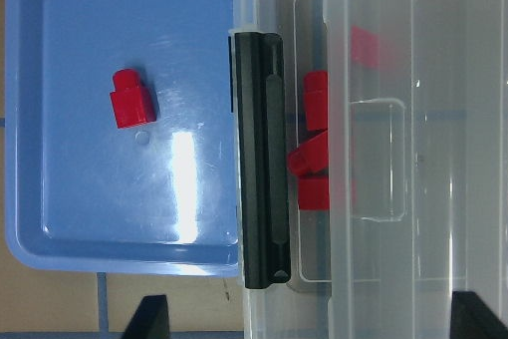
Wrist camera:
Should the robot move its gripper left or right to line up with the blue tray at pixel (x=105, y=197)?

left

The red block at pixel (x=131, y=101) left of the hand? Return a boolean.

true

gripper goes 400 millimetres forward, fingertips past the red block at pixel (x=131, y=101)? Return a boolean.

true

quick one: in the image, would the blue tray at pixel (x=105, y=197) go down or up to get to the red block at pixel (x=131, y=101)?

up

